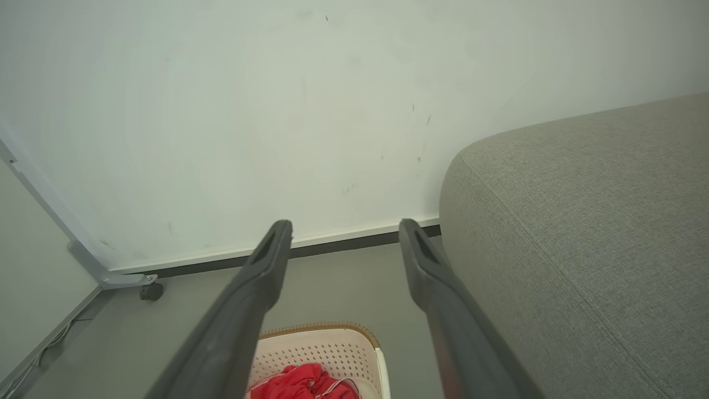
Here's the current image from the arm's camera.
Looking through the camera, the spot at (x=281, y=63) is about 55.9 cm away.
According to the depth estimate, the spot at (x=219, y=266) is 86.5 cm from the camera.
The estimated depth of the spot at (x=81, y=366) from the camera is 66.3 cm.
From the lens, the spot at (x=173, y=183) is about 71.2 cm away.
